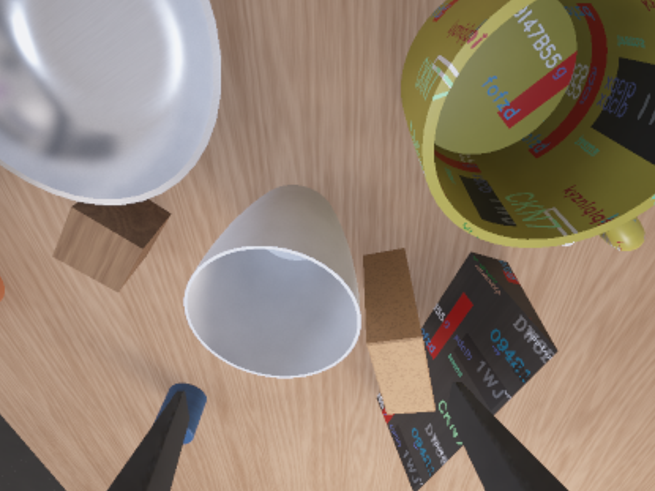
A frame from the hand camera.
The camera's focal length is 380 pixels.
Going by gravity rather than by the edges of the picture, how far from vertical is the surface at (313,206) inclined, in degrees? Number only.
11

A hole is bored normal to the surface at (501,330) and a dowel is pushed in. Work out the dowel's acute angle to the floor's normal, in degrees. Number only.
71

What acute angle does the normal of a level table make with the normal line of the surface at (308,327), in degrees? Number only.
83

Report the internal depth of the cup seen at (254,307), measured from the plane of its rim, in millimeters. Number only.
77

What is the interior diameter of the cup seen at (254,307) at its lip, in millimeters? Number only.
71

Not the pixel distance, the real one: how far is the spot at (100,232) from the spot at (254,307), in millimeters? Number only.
88

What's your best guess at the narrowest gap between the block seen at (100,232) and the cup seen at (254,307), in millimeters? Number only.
41

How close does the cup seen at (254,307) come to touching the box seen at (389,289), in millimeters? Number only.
9

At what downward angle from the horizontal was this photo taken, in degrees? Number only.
57

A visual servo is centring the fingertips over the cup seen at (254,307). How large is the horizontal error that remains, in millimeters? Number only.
28

